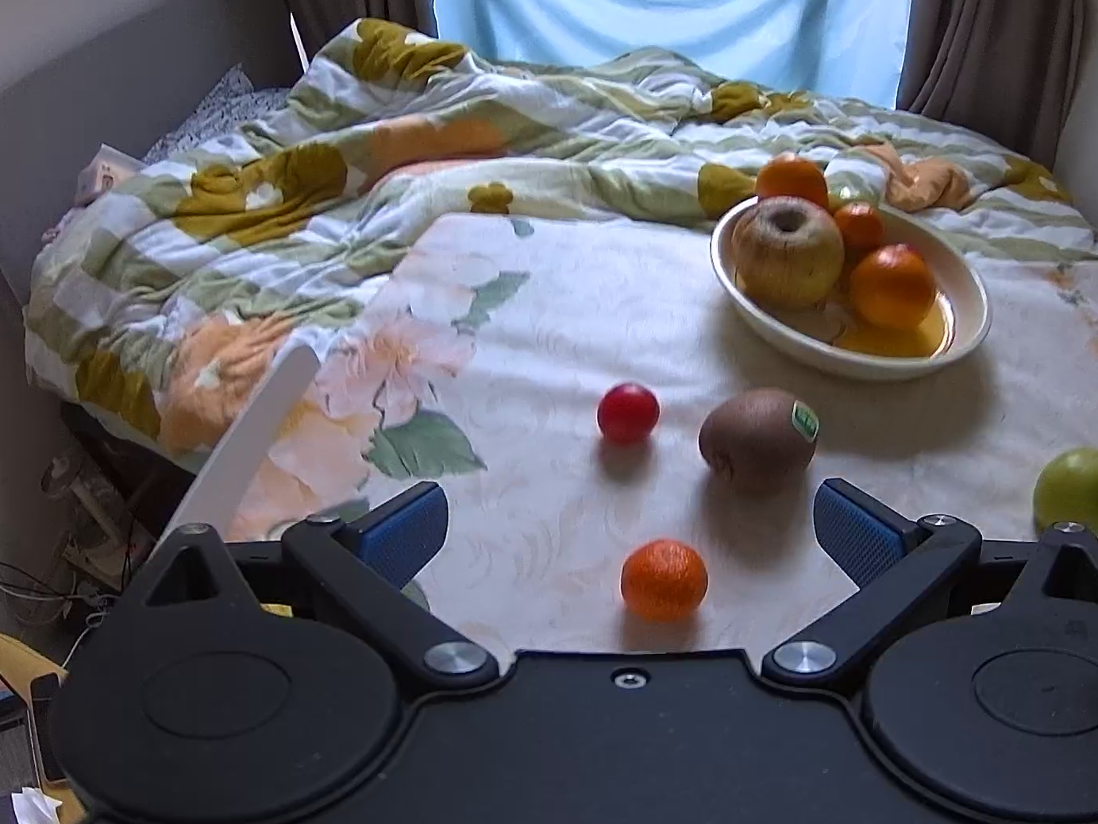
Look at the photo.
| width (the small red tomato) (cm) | 3 |
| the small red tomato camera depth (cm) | 29 |
